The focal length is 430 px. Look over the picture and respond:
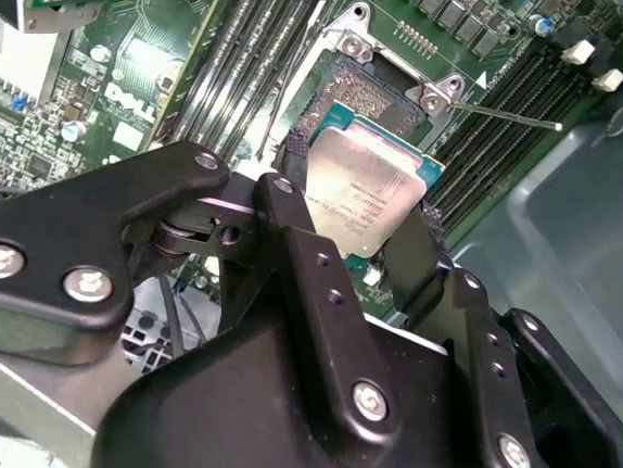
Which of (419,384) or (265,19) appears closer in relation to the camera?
(419,384)

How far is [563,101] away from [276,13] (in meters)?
0.140

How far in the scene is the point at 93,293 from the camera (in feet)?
0.200

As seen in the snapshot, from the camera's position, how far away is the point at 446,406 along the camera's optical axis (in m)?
0.079

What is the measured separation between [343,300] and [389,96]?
15.2 cm

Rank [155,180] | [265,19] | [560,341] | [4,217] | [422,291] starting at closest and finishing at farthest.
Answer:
[4,217], [155,180], [422,291], [560,341], [265,19]

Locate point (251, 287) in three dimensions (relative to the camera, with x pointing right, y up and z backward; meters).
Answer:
(-0.013, -0.012, -0.096)

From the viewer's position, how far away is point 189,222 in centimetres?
10.1

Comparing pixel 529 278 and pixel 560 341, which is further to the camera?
pixel 529 278

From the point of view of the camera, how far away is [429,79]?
7.86 inches

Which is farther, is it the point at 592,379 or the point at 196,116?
the point at 196,116

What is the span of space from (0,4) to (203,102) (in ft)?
0.291

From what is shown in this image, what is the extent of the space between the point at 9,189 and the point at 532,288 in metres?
0.280

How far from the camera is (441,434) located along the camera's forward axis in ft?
0.237

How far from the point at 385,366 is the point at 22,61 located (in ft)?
0.729

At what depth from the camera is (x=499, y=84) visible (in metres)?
0.199

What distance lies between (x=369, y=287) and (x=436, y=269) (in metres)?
0.148

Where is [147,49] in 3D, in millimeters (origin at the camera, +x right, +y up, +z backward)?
(-78, 87, -202)

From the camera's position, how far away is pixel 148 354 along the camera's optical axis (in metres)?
0.300

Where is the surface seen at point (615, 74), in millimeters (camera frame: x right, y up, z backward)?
(130, 68, -177)

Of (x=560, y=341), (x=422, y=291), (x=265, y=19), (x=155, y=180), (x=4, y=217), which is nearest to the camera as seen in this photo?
(x=4, y=217)

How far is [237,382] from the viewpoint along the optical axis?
62 millimetres

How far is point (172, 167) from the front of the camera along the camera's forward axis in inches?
3.75
